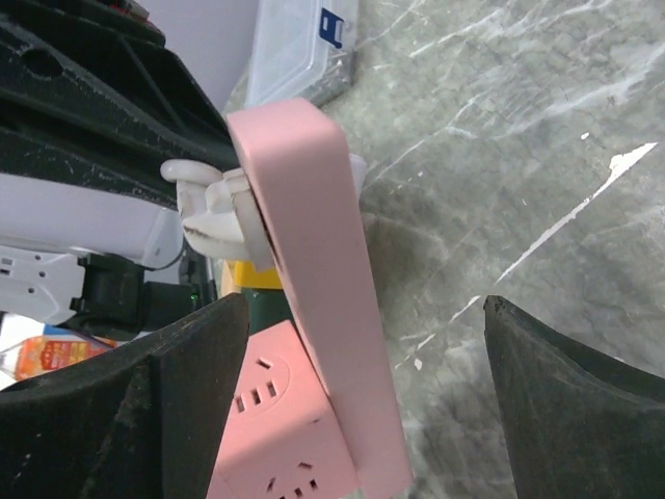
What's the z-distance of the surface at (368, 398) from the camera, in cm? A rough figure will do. About 17 centimeters.
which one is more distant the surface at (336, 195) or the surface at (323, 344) The surface at (323, 344).
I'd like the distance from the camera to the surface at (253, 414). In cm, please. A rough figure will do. About 17 centimeters.
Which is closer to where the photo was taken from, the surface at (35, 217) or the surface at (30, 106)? The surface at (30, 106).
